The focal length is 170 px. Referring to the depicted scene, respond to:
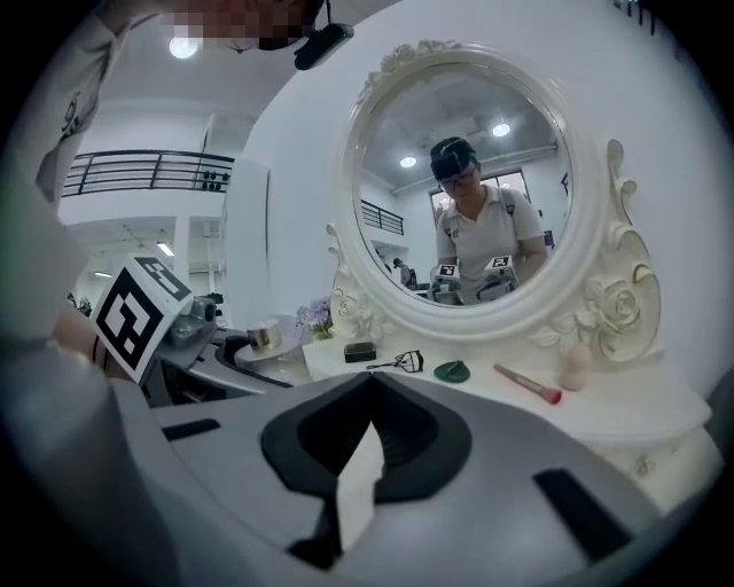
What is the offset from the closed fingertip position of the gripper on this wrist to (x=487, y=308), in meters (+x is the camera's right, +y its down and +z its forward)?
(0.176, -0.025, 0.113)

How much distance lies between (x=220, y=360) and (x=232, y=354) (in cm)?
4.5

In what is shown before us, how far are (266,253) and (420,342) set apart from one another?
1082 millimetres

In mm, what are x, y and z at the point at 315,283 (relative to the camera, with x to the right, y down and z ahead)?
(-192, -19, 597)

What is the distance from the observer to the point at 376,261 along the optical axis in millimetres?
377

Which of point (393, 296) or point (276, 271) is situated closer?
point (393, 296)

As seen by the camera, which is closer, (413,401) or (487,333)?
(413,401)

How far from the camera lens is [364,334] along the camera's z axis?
1.305 feet

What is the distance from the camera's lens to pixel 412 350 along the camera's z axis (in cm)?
31.6

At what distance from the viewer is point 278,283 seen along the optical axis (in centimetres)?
87.6

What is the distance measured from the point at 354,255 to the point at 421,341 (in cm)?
22.8

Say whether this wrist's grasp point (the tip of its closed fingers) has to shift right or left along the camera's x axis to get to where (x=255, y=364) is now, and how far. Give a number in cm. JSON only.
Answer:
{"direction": "left", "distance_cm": 8.5}

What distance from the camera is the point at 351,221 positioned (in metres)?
0.403

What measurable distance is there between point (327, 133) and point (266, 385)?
2.463ft

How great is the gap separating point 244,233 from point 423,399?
3.931 ft

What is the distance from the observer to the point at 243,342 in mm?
162

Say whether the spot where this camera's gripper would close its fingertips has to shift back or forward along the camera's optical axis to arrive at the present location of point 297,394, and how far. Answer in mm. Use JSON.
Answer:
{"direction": "back", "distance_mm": 34}

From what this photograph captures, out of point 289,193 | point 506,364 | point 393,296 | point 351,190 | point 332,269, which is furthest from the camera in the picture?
point 289,193

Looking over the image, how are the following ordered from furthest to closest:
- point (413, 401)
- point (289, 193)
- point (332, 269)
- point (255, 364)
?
1. point (289, 193)
2. point (332, 269)
3. point (255, 364)
4. point (413, 401)

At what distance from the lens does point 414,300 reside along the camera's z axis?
308mm

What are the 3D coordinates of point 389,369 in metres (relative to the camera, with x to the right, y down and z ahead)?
(0.032, 0.135, 0.274)

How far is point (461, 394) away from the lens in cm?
7.0

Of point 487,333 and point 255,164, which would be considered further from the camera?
point 255,164

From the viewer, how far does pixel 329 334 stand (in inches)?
19.21

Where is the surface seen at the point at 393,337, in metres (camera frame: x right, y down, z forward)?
(0.049, 0.099, 0.344)

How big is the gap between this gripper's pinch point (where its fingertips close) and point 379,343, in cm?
27.1

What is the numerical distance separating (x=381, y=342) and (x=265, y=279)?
0.926 m
